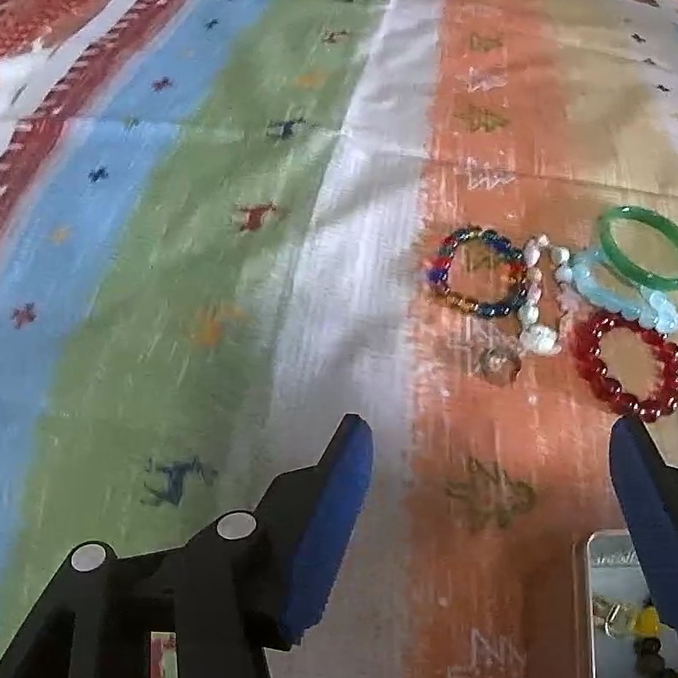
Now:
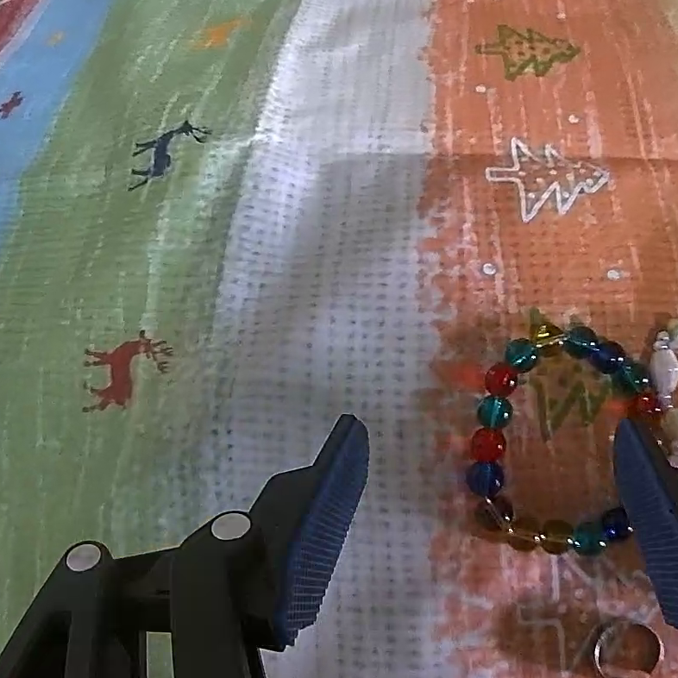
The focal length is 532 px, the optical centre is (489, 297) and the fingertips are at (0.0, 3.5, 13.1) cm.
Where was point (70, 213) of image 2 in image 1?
[222, 146]
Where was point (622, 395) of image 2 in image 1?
[509, 262]
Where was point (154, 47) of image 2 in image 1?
[273, 77]
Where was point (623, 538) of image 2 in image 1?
[503, 316]
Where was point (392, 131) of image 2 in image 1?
[408, 145]
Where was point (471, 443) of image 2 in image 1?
[434, 264]
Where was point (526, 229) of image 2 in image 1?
[469, 192]
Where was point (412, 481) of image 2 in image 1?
[403, 275]
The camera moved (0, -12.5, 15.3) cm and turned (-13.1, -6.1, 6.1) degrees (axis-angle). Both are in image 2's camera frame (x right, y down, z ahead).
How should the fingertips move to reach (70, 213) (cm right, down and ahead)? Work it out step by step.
Same point in image 1: (222, 146)
Lens distortion: too large to triangulate
Depth ≈ 15.8 cm
Right of the camera ≈ -16.4 cm
Down from the camera ≈ -3.3 cm
From the fingertips = (right, down, depth) - fingertips = (-16.4, -3.3, 15.8) - (0.0, 3.5, 13.1) = (-16.4, -6.8, 2.7) cm
Between the fingers? no
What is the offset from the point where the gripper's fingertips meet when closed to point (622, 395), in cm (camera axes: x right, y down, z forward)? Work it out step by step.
Same point in image 1: (509, 262)
Lens distortion: small
With the camera's turn undone = (509, 262) rotated by (13.1, 6.1, -6.1) degrees = (558, 130)
Disparity in y = 130 - 395 = -265 px
Pixels from centre = 130 - 297 = -167 px
Depth = (focal length * move down - pixels from centre * move ahead) / disparity = (532 * (-12.5) - (-167) * 15.3) / (-265) = (-6650 - (-2555.1)) / (-265) = -4094.9 / (-265) = 15.5 cm
Right of the camera ≈ 4.0 cm
Down from the camera ≈ 2.9 cm
From the fingertips = (right, down, depth) - fingertips = (4.0, 2.9, 15.5) - (0.0, 3.5, 13.1) = (4.0, -0.6, 2.4) cm
Between the fingers? no
